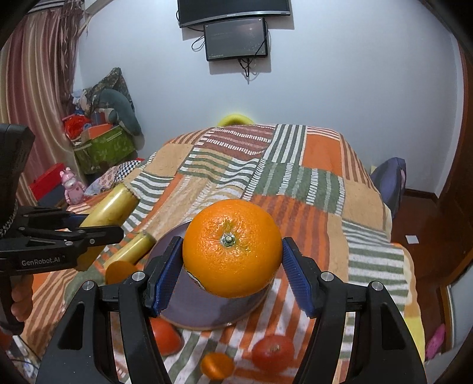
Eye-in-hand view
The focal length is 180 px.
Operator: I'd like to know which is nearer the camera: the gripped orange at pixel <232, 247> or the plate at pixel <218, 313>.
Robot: That's the gripped orange.
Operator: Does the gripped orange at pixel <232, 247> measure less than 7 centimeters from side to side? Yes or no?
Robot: yes
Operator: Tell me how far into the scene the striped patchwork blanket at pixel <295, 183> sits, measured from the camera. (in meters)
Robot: Roughly 0.382 meters from the viewpoint.
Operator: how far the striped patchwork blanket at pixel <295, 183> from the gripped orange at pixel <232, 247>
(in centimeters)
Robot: Estimated: 32.5 centimeters.
